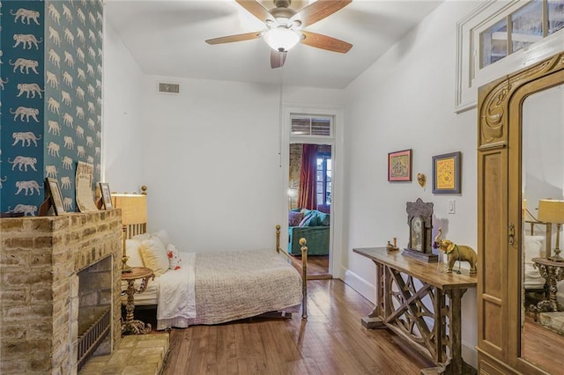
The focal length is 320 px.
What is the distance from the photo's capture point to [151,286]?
119 inches

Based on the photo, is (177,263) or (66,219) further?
(177,263)

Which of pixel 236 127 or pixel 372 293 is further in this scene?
pixel 236 127

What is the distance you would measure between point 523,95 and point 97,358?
3152mm

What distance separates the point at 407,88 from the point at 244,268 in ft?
8.60

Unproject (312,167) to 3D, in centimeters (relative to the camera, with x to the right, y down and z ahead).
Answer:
(76, -50, 789)

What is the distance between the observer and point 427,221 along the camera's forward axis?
2.67 meters

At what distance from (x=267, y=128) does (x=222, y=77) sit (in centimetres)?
97

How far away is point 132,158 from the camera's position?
3.87 m

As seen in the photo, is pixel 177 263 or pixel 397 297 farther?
pixel 177 263

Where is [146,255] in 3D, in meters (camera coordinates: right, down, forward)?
(-1.35, 0.68, 3.15)

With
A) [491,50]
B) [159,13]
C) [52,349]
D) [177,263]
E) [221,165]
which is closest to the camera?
[52,349]

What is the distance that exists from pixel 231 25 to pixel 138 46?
1.21 metres

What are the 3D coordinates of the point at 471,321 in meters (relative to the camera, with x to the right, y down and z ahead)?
(1.42, 1.01, 2.36)

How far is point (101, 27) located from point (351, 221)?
367cm

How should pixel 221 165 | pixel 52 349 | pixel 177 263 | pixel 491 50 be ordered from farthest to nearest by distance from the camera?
pixel 221 165, pixel 177 263, pixel 491 50, pixel 52 349

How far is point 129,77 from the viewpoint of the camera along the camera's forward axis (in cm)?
374

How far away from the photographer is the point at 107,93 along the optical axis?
3.00 metres

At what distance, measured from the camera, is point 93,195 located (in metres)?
2.36

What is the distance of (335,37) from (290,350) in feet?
9.95

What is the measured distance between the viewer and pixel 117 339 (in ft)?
7.97

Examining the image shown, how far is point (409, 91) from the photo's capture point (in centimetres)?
324

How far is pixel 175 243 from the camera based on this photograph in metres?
4.52
